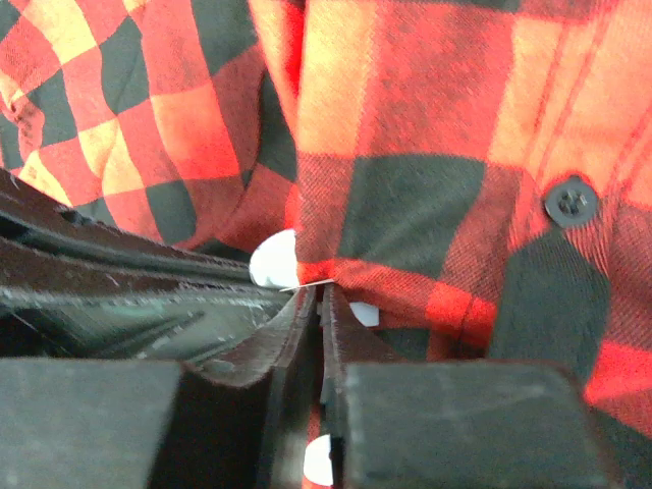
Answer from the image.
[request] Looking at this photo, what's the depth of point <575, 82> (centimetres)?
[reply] approximately 9.5 centimetres
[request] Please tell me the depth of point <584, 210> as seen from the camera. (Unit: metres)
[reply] approximately 0.100 metres
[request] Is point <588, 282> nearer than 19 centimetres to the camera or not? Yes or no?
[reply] yes
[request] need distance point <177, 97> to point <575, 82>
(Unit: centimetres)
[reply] approximately 14.7 centimetres
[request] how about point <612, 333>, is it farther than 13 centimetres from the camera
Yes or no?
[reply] no
